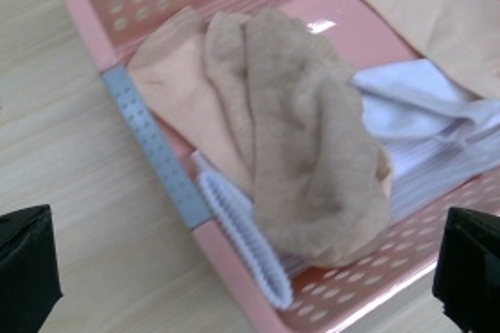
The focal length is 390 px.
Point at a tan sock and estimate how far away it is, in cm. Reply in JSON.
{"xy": [461, 27], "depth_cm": 27.3}
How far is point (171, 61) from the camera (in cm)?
25.3
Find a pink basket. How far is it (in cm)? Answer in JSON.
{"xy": [119, 11], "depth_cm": 22.8}
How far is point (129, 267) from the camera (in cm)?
23.8
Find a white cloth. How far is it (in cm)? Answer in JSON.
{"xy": [450, 135], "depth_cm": 23.2}
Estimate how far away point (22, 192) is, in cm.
24.0
